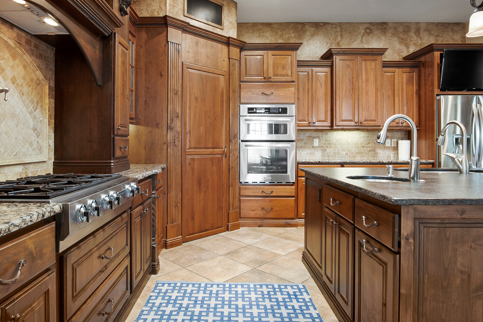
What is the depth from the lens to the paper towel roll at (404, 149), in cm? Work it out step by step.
Edge pixels: (404, 140), (403, 160)
Physical span across the view ~ 30.7 cm
Apparent span = sqrt((404 - 403)**2 + (160 - 140)**2) = 20 px
Focal length ~ 300 px
Distance from the camera = focal length * physical span / apparent span = 300 * 30.7 / 20 = 460.5 cm
